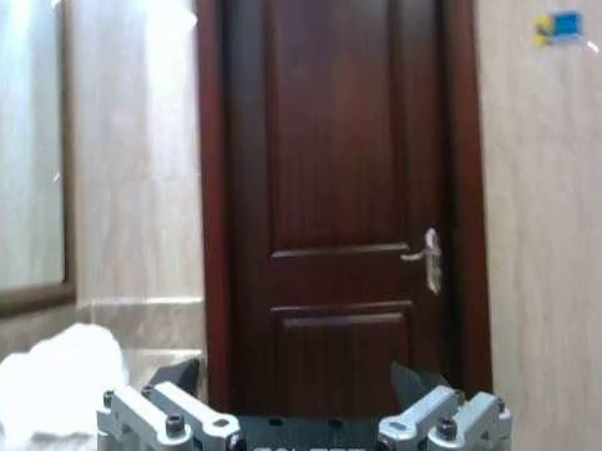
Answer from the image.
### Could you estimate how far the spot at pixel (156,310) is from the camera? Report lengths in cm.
around 120.6 centimetres

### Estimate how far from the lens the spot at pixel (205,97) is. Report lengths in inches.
around 47.8 inches

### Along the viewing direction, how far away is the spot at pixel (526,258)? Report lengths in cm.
around 116.0 centimetres

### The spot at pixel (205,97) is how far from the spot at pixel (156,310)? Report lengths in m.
around 0.507 metres

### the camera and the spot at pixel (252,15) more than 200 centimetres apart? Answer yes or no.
no

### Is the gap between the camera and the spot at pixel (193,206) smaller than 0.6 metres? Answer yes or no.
no

